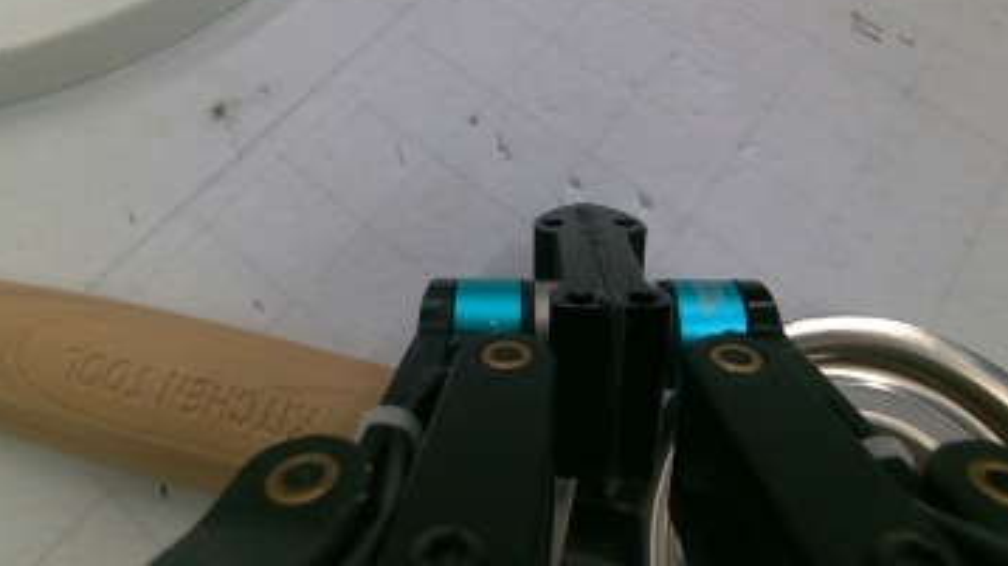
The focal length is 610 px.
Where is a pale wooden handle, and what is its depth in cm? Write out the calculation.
Pixel: (139, 384)
Edge pixels: (124, 464), (161, 314)
Apparent size = √((161 − 124)² + (464 − 314)²) = 154 px
Physical size ≈ 2.3 cm
Distance from the camera = focal length × physical size / apparent size = 610 × 2.3 / 154 = 9.1 cm
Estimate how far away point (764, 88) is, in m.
0.13
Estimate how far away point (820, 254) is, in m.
0.12
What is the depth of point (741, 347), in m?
0.07
